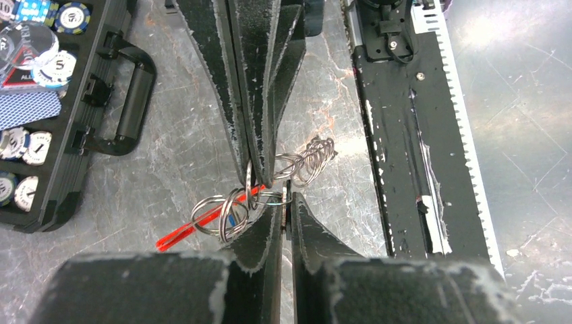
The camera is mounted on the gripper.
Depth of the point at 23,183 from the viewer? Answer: The point at 23,183 sits about 12.8 inches away.
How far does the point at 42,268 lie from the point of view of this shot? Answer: Around 13.8 inches.
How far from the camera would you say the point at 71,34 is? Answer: 13.2 inches, roughly.
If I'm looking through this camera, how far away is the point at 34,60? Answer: It's about 12.7 inches away.
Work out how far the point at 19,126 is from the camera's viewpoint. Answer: It's about 12.7 inches away.
